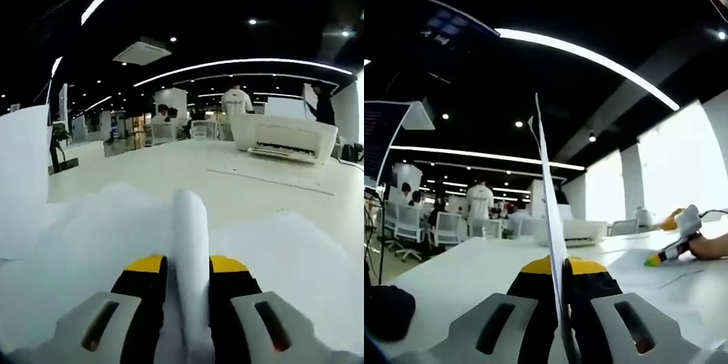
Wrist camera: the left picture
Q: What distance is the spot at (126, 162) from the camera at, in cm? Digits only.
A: 50.6
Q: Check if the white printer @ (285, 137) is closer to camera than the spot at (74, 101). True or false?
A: True.
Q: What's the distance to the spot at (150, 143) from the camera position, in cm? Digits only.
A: 321.1
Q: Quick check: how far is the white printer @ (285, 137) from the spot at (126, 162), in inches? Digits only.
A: 22.8
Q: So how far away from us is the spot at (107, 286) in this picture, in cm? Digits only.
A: 9.6
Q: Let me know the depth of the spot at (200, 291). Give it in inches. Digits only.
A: 3.0
